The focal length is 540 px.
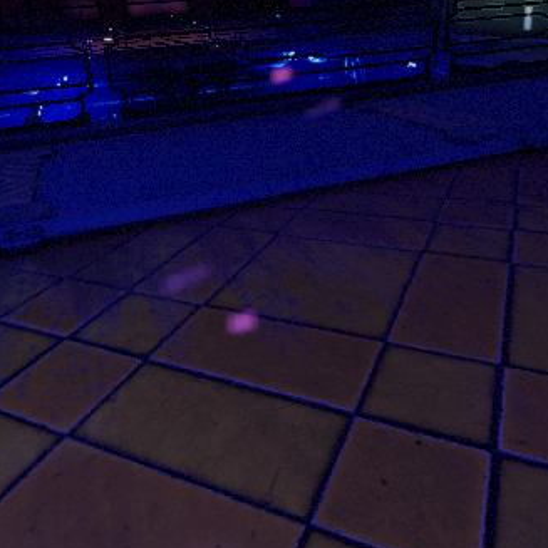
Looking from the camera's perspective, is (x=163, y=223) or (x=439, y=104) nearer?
(x=163, y=223)

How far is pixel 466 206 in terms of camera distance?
11.6 feet

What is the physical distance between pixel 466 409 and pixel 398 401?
23cm

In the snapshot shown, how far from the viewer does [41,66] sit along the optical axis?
765 inches

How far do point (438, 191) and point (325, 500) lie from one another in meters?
2.69

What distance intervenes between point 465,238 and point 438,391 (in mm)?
1350

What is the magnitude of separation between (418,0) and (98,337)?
740 centimetres

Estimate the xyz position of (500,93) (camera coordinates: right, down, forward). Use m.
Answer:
(3.35, -2.71, 7.65)

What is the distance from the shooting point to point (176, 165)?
5285 mm

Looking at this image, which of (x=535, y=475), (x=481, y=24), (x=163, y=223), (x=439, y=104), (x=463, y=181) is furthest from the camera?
(x=481, y=24)

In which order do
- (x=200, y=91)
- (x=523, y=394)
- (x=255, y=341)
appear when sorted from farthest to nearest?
(x=200, y=91), (x=255, y=341), (x=523, y=394)

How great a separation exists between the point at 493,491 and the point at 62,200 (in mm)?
3965

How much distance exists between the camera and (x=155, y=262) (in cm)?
310

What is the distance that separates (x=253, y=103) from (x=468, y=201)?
458cm

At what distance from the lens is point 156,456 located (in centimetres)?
184

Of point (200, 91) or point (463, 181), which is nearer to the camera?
point (463, 181)

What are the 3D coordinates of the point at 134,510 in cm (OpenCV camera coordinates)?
(-40, 66, 168)

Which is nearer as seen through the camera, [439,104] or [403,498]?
[403,498]

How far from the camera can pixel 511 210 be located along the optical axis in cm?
344

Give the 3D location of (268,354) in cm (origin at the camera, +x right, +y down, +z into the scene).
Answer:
(-2, 31, 228)

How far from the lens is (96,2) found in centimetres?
2687

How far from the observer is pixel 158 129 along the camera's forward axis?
22.6 feet

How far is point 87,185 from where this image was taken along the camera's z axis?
4.87m
